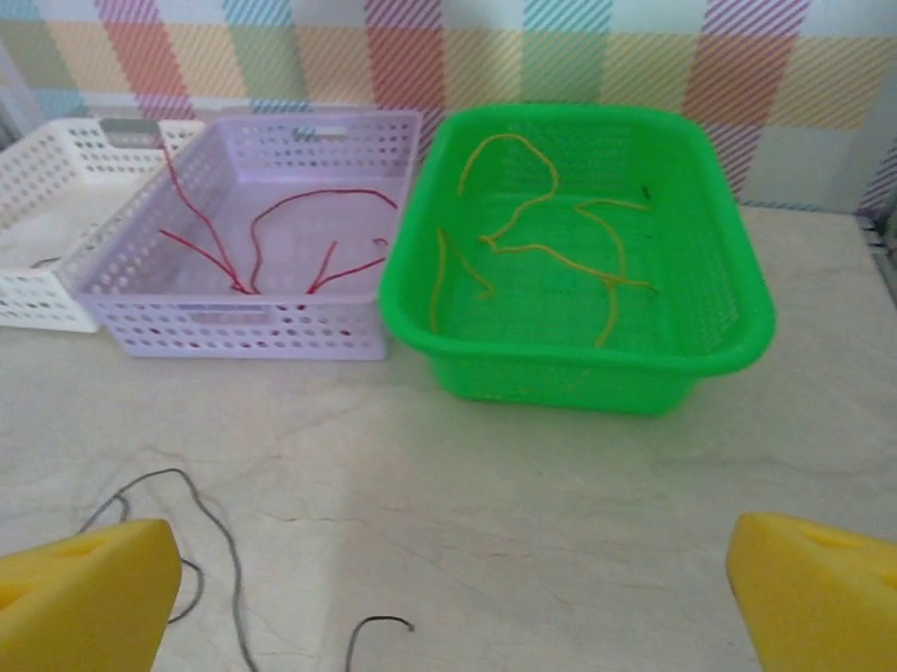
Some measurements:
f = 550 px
With 12 o'clock as straight ahead, which is closer to the direction of the white basket near (70, 174) for a viewer in front of the camera looking back at it: 3 o'clock or 9 o'clock?
Answer:
3 o'clock
After spinning the image a half circle, would the white basket near (70, 174) lie right or left of centre?
Answer:
right
In which direction, right or left, would the green basket near (711, 262) travel across the frame if it were brought toward the middle?
Answer:
left
